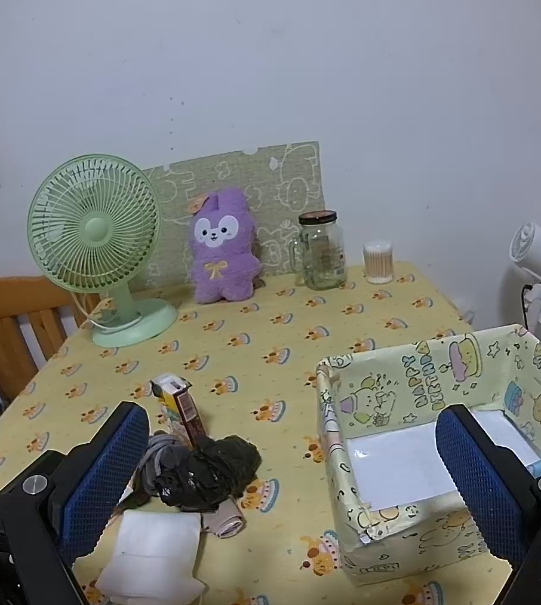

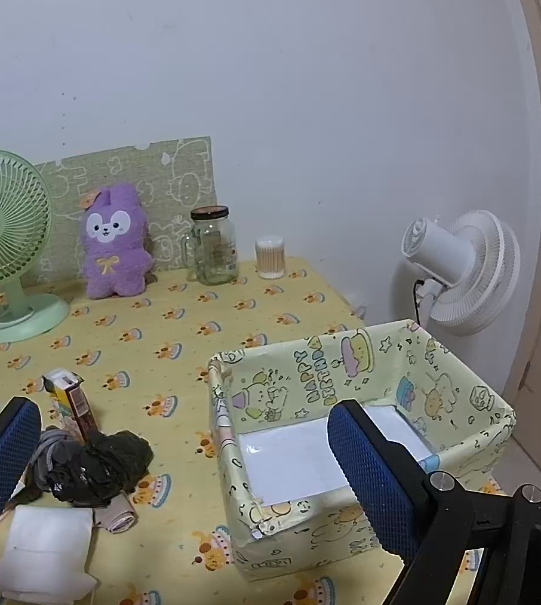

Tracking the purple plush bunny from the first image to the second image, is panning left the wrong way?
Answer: no
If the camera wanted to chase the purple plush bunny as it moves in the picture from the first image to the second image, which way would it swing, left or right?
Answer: left
